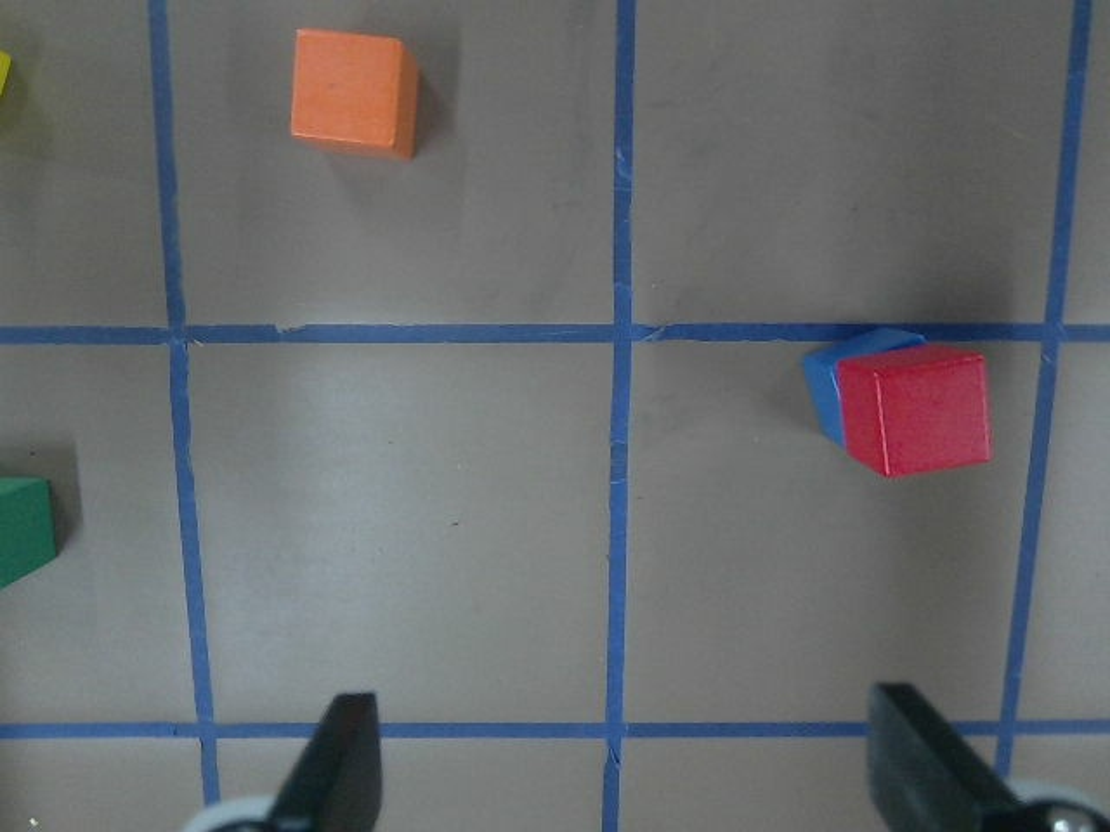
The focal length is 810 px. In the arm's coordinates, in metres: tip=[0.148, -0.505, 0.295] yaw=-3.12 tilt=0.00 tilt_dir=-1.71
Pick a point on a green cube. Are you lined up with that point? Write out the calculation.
Green cube: at (28, 550)
Spot straight below the gripper: (581, 461)
Offset right in the image ≈ -0.304 m
Offset up in the image ≈ -0.040 m
Image right, in the arm's axes = (cos(yaw), sin(yaw)) = (cos(-3.12), sin(-3.12)) = (-1.000, -0.022)
Image up, in the arm's axes = (-sin(yaw), cos(yaw)) = (0.022, -1.000)
Move = offset right · image right + offset up · image up = -0.304 · (-1.000, -0.022) + (-0.040) · (0.022, -1.000) = (0.303, 0.047) m
Goal = tip + move = (0.148, -0.505) + (0.303, 0.047) = (0.451, -0.458) m
Length of the move = √(0.303² + 0.047²) = 0.307 m
Lined up (within 0.02 m)? 0.307 ≥ 0.02, so no
